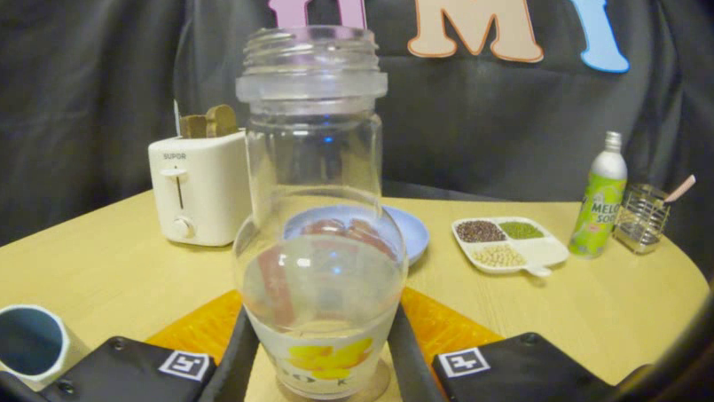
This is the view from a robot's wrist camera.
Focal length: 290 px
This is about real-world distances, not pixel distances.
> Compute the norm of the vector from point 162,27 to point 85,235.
Around 81.6 cm
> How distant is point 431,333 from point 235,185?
Around 32.8 cm
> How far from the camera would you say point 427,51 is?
Around 57.0 cm
